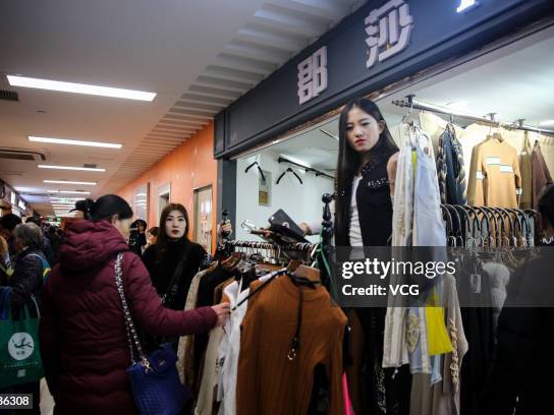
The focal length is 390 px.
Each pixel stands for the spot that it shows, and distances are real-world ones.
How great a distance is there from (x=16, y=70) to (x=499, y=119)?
15.5 ft

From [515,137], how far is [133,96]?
395 centimetres

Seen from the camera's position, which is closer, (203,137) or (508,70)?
(508,70)

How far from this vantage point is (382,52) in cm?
246

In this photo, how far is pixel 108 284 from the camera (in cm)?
176

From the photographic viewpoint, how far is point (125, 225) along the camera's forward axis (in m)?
2.07

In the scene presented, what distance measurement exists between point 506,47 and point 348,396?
1.74 metres

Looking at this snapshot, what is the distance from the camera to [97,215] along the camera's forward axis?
6.39 ft

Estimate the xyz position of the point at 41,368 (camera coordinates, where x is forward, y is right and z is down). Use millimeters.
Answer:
(2739, -1644, 1125)

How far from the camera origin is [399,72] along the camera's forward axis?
231cm

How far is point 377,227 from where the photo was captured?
6.88 feet

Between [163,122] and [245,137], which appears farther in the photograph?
[163,122]

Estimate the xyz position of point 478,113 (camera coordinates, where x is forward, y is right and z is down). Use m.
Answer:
(4.07, 2.06, -0.97)

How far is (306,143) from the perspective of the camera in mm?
5296

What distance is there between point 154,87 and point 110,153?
13.0 ft

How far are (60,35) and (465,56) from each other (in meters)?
2.85

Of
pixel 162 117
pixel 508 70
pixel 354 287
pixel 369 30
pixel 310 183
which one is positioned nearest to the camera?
pixel 354 287

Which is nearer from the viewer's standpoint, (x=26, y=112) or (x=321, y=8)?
(x=321, y=8)

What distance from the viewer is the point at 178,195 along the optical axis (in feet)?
24.1

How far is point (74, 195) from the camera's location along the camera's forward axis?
1749 cm

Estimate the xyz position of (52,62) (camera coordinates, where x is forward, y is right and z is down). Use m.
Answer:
(3.49, -2.00, -1.29)

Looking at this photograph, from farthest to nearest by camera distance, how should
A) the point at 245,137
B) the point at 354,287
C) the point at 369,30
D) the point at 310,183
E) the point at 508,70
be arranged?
1. the point at 310,183
2. the point at 245,137
3. the point at 508,70
4. the point at 369,30
5. the point at 354,287

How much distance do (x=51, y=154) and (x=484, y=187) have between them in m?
7.54
